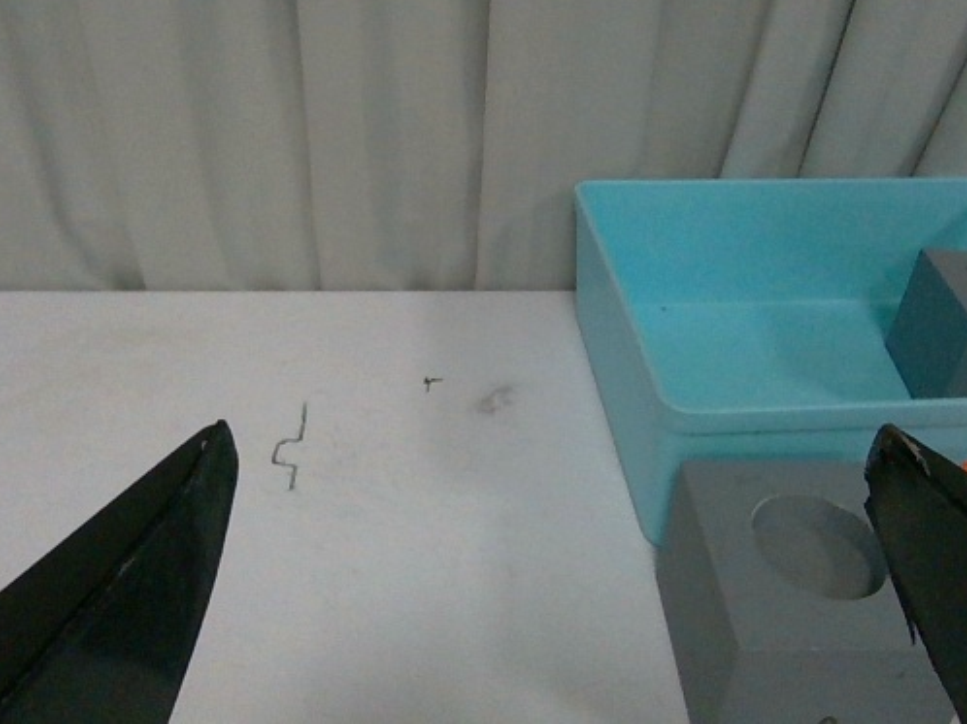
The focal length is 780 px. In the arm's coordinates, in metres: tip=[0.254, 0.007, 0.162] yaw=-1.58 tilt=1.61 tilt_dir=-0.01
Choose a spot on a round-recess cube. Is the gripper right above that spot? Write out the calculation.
Round-recess cube: at (799, 596)
Spot straight below the gripper: below the picture
Offset right in the picture ≈ 0.121 m
Offset up in the picture ≈ 0.115 m
Picture right, in the arm's axes = (cos(yaw), sin(yaw)) = (cos(-1.58), sin(-1.58)) = (-0.009, -1.000)
Picture up, in the arm's axes = (-sin(yaw), cos(yaw)) = (1.000, -0.009)
Move = offset right × picture right + offset up × picture up = 0.121 × (-0.009, -1.000) + 0.115 × (1.000, -0.009) = (0.114, -0.122) m
New position = tip + move = (0.254, 0.007) + (0.114, -0.122) = (0.368, -0.115) m
Length of the move = √(0.114² + (-0.122)²) = 0.167 m
Lined up (within 0.02 m)? 0.167 ≥ 0.02, so no
